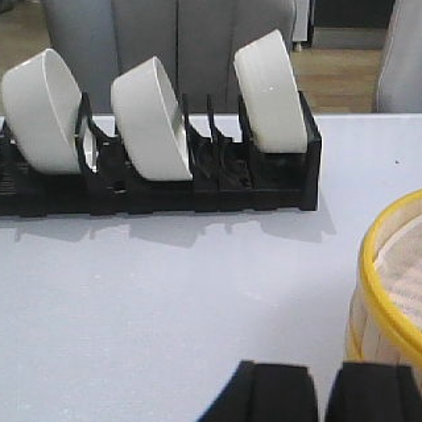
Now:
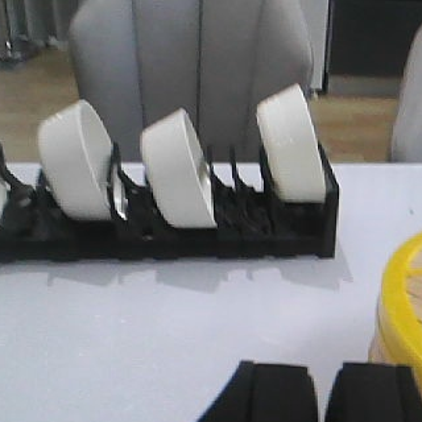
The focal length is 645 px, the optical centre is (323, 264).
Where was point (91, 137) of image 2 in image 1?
[58, 87]
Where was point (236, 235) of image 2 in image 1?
[214, 188]
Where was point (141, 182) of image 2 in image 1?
[112, 133]
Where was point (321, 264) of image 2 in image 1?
[302, 217]
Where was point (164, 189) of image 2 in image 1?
[136, 140]
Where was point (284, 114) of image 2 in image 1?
[262, 60]
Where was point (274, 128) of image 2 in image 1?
[253, 76]
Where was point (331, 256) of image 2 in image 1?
[313, 208]
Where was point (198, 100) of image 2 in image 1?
[177, 52]
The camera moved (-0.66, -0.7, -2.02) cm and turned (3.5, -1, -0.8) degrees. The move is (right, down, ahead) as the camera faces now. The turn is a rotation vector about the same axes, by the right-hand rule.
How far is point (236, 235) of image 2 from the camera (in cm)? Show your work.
Match in image 1: (214, 188)
Lens distortion: small
Corrected for the turn = (214, 188) rotated by (-3.5, 1, 0.8) degrees = (227, 226)
Shift in x = 227 - 236 = -9 px, too small to triangulate
Estimated depth ≈ 65.2 cm
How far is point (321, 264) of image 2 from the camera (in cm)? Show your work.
Match in image 1: (302, 217)
Lens distortion: small
Corrected for the turn = (302, 217) rotated by (-3.5, 1, 0.8) degrees = (314, 256)
Shift in y = 256 - 264 = -8 px, too small to triangulate
Estimated depth ≈ 66.7 cm
